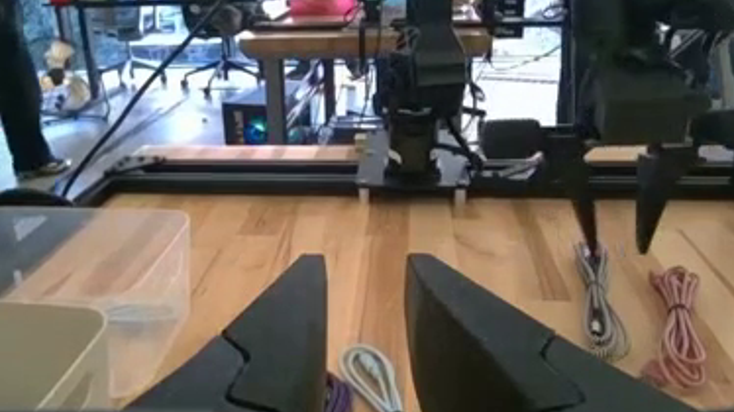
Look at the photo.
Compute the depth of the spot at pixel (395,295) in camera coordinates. 53.9 centimeters
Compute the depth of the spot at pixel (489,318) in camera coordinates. 8.2 centimeters
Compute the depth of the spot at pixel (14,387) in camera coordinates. 39.4 centimeters
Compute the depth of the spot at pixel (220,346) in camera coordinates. 7.2 centimeters
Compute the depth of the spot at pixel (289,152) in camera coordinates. 84.2 centimeters
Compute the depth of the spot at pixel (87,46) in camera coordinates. 392.6 centimeters
